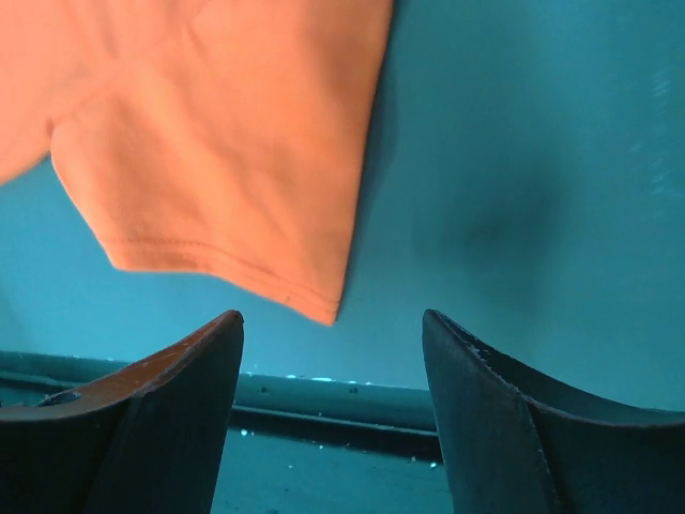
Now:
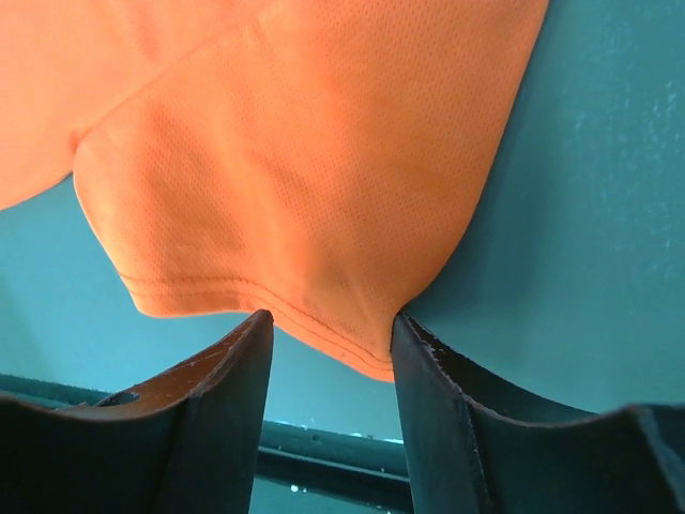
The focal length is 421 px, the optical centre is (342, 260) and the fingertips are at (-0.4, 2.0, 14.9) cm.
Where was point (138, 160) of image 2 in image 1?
[107, 140]
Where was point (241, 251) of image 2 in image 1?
[196, 218]
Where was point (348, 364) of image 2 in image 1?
[292, 307]
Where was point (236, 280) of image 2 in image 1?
[194, 243]
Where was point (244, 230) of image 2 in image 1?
[197, 199]
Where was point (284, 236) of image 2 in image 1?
[229, 202]
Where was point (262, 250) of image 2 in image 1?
[213, 215]
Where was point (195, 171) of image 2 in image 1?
[154, 150]
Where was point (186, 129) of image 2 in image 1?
[144, 114]
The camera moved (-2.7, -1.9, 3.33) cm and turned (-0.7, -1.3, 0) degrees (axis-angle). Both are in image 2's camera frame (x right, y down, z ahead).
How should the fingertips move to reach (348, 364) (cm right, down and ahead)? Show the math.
In image 1: (292, 307)
Lens distortion: small
With the camera's turn undone = (292, 307) rotated by (0.7, 1.3, 0) degrees = (302, 302)
Parallax in y = 302 − 364 = -62 px
Pixels from centre = 302 − 260 = 42 px
Depth = (focal length × move down − pixels from centre × move ahead) / parallax = (421 × (-1.9) − 42 × 3.33) / (-62) = (-799.9 − 139.86) / (-62) = -939.76 / (-62) = 15.2 cm
Right of the camera = (x − centre x) × depth / focal length = (348 − 342) × 15.2 / 421 = 0.2 cm
Down from the camera = (y − centre y) × depth / focal length = (364 − 260) × 15.2 / 421 = 3.8 cm
Offset = (right, down, depth) − fingertips = (0.2, 3.8, 15.2) − (-0.4, 2.0, 14.9) = (0.6, 1.8, 0.3) cm
Would the fingertips close on that exact spot? maybe
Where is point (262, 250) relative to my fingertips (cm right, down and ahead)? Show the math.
In image 1: (213, 215)
Lens distortion: small
With the camera's turn undone = (213, 215) rotated by (0.7, 1.3, 0) degrees = (223, 210)
Parallax in y = 210 − 250 = -40 px
Pixels from centre = 210 − 260 = -50 px
Depth = (focal length × move down − pixels from centre × move ahead) / parallax = (421 × (-1.9) − (-50) × 3.33) / (-40) = (-799.9 − (-166.5)) / (-40) = -633.4 / (-40) = 15.8 cm
Right of the camera = (x − centre x) × depth / focal length = (262 − 342) × 15.8 / 421 = -3.0 cm
Down from the camera = (y − centre y) × depth / focal length = (250 − 260) × 15.8 / 421 = -0.4 cm
Offset = (right, down, depth) − fingertips = (-3.0, -0.4, 15.8) − (-0.4, 2.0, 14.9) = (-2.6, -2.4, 0.9) cm
Would the fingertips close on that exact spot? no
